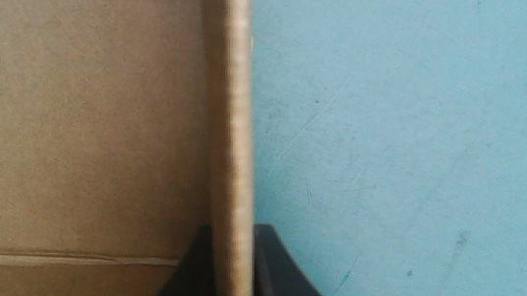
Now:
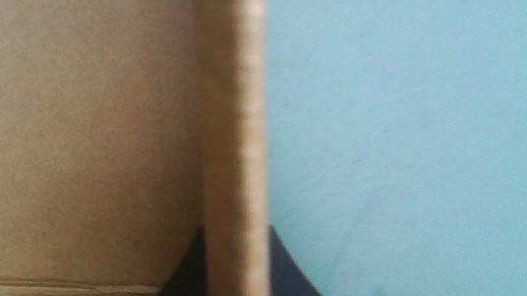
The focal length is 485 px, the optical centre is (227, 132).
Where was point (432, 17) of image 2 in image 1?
out of view
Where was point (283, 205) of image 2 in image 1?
[391, 146]
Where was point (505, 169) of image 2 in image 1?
out of view
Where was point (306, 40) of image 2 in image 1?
[443, 3]
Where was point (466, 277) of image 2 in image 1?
out of view
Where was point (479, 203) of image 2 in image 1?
out of view
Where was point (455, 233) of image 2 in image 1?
out of view
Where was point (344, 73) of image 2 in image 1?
[472, 39]
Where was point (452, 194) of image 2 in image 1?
out of view
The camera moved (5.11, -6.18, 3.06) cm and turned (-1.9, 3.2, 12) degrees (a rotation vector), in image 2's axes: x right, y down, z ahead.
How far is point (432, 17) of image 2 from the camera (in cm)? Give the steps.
Same point in image 1: out of view, so can't triangulate
Estimated depth ~ 27.9 cm
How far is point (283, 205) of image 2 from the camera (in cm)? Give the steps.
Same point in image 1: (391, 146)
Lens distortion: small
With the camera's turn undone = (391, 146) rotated by (1.9, -3.2, -12) degrees = (359, 99)
Parallax in y = 99 - 205 = -106 px
Pixels from centre = 99 - 132 = -33 px
Depth = (focal length * move down - pixels from centre * move ahead) / parallax = (485 * (-6.18) - (-33) * 3.06) / (-106) = (-2997.3 - (-100.98)) / (-106) = -2896.32 / (-106) = 27.3 cm
